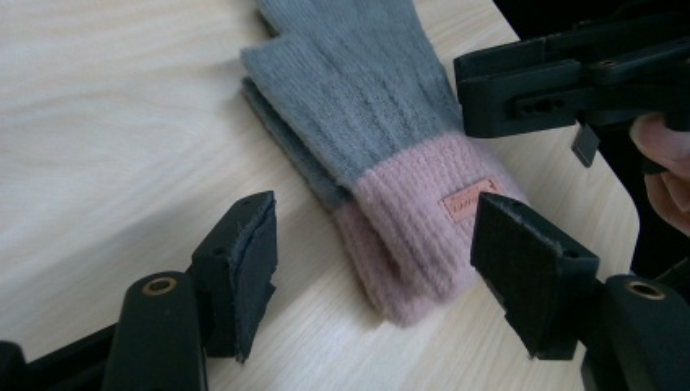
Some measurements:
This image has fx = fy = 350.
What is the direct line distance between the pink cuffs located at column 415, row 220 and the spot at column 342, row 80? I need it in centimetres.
7.0
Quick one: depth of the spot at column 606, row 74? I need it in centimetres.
11.2
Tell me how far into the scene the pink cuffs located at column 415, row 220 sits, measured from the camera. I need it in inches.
5.3
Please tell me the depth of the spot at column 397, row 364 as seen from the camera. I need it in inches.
5.5
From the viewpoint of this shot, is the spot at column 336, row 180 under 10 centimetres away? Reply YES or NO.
NO
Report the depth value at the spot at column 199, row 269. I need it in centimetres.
6.8
